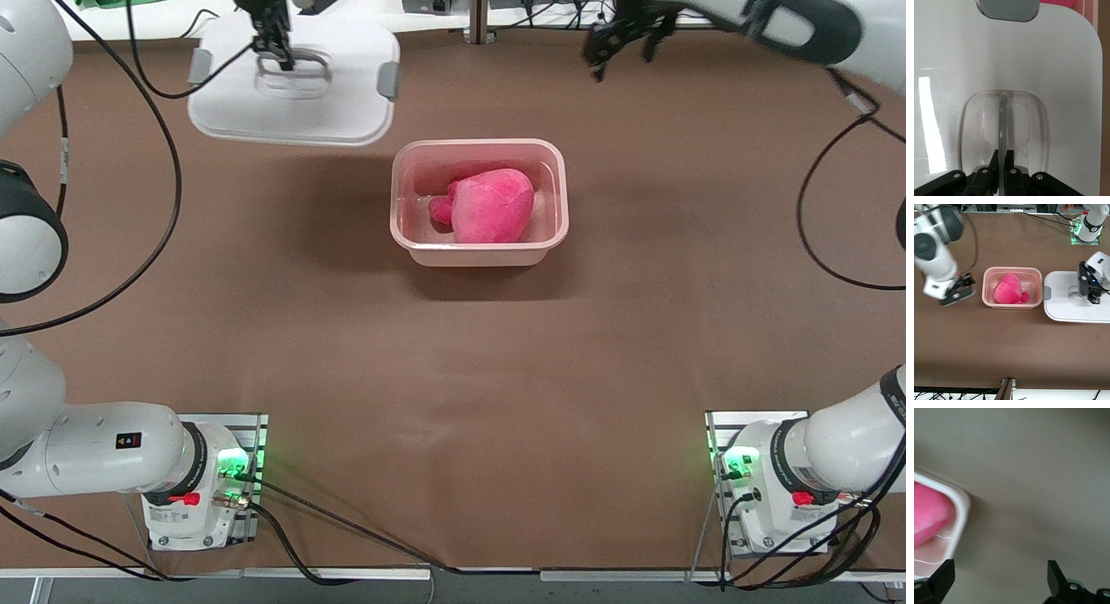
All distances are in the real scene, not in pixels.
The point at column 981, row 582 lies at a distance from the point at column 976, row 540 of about 15 cm.
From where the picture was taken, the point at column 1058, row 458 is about 44 cm away.
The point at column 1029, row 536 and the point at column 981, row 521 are 16 cm apart.
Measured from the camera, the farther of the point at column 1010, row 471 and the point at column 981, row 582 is the point at column 981, row 582.
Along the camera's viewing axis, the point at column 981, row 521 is 48 cm out.
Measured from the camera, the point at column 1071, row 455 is 44 cm away.
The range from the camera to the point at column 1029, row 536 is 49 cm.
